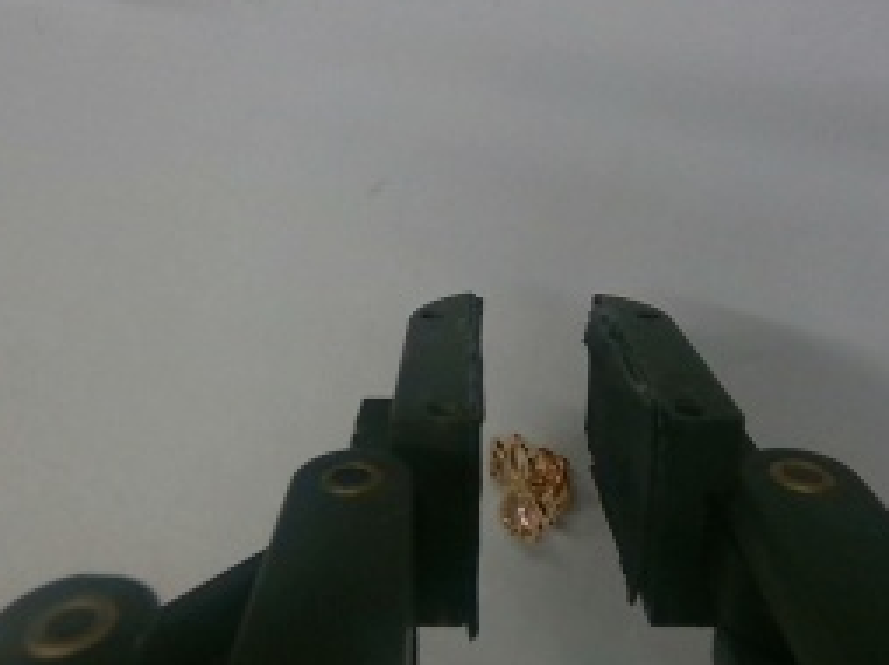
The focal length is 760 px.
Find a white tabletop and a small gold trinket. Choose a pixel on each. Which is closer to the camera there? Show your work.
White tabletop: at (82, 246), depth ≈ 18.0 cm
Small gold trinket: at (533, 484), depth ≈ 12.6 cm
Depths: 12.6 < 18.0
Closer: small gold trinket
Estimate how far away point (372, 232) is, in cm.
15.6
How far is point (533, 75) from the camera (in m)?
0.155
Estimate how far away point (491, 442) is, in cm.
13.3
